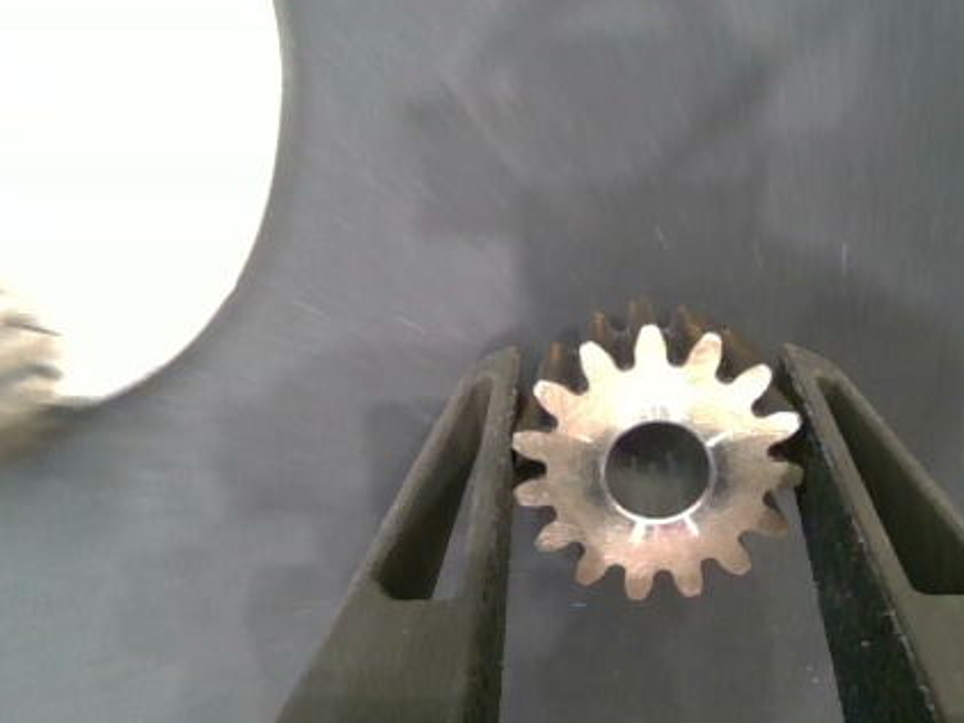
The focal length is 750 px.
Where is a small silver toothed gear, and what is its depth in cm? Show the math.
Position in the image: (662, 394)
Edges: (619, 567), (705, 333)
Span in pixels = √((705 − 619)² + (567 − 333)²) = 249 px
Real span ≈ 3.7 cm
Depth = focal length × real span ÷ span in pixels = 750 × 3.7 ÷ 249 = 11.1 cm
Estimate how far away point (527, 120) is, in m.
0.125
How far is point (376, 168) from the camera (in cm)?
12.9
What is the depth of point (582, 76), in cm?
12.2
